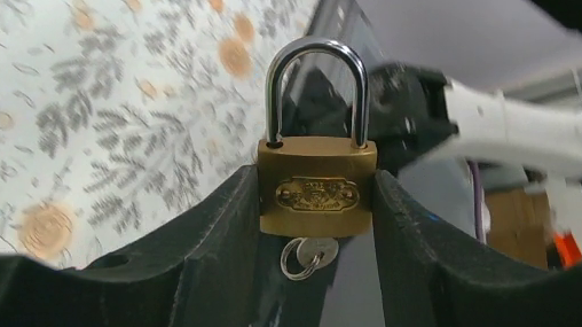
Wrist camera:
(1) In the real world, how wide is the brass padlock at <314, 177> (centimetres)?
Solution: Approx. 3.1 centimetres.
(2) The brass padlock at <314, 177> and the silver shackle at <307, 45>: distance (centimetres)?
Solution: Approx. 4.1 centimetres.
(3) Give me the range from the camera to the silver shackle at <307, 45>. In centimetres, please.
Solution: Approx. 14.1 centimetres.
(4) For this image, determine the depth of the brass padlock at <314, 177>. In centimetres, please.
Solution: Approx. 13.7 centimetres.
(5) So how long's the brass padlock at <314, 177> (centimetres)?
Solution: Approx. 6.3 centimetres.
